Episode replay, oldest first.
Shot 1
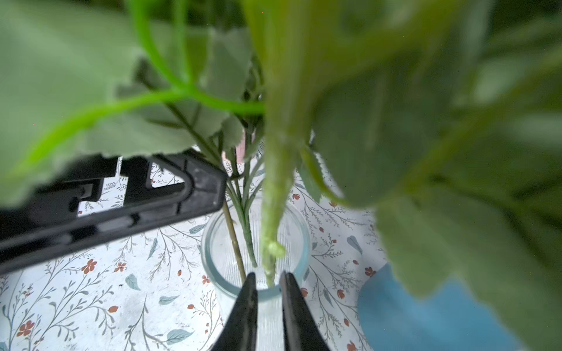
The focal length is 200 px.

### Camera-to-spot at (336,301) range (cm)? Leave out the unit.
27.5

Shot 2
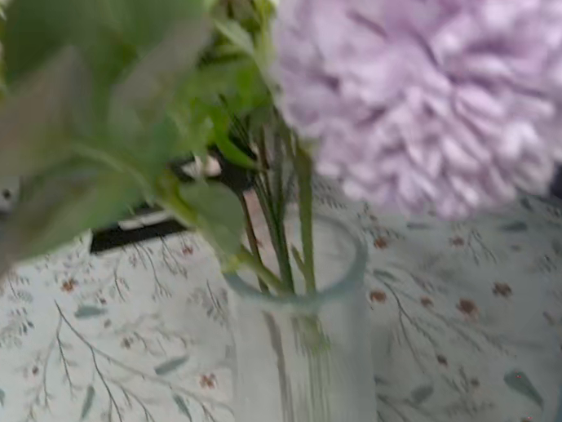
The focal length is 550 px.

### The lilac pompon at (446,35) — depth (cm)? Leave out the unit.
9.3

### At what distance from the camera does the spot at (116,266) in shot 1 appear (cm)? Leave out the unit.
29.8

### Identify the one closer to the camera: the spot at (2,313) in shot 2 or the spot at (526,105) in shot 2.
spot at (526,105) in shot 2

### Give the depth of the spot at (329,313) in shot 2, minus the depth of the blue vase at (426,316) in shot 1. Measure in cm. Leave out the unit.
8.8

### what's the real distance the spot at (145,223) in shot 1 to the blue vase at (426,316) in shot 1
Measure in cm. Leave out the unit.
21.4

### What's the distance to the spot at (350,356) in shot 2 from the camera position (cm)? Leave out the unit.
26.7

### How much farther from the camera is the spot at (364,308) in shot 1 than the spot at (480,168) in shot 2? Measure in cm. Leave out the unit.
15.1

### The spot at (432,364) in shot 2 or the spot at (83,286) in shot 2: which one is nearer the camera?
spot at (432,364) in shot 2

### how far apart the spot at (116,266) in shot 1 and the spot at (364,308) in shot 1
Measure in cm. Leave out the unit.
35.6

